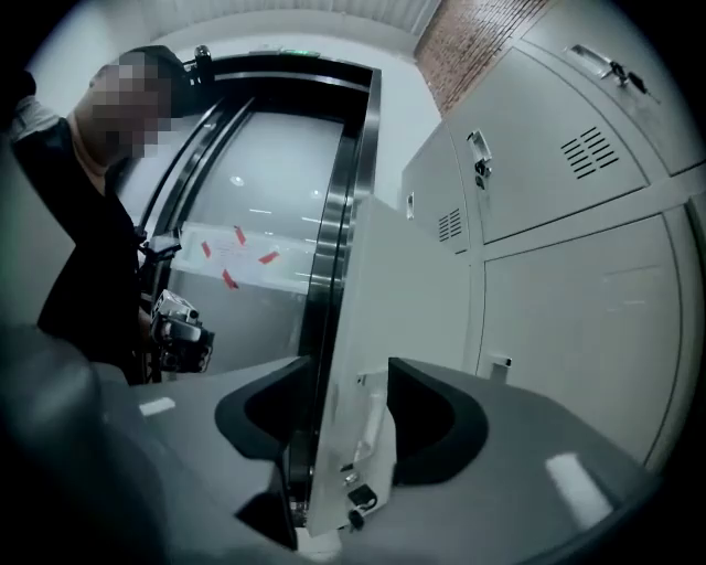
Question: i need the depth for the point at (478, 200)
Roughly is fine.
Answer: 253 millimetres

Question: Is the point at (424, 227) more than 640 millimetres from where the picture was taken? Return a boolean.
Answer: False

Question: I'm trying to figure out if the point at (398, 162) or the point at (430, 212) is closer to the camera. Which?
Answer: The point at (430, 212)

Question: How far away does the point at (404, 149) sit from the point where this was shot? Roughly is fine.
Answer: 708 millimetres

